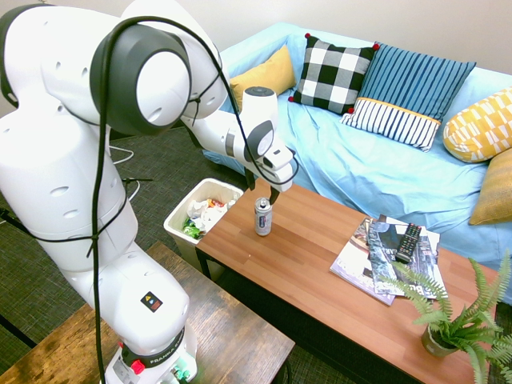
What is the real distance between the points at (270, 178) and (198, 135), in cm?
23.7
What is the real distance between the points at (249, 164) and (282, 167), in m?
0.130
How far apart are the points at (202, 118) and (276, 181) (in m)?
0.368
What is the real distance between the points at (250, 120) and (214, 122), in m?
0.080
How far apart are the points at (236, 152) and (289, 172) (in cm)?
18.0
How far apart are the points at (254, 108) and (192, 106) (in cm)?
24.8
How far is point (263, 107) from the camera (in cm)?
69.0
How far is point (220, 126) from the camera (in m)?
0.683
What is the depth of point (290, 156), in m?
0.787
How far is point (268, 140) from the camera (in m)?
0.706
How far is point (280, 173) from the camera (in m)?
0.787
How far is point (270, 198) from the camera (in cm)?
91.2
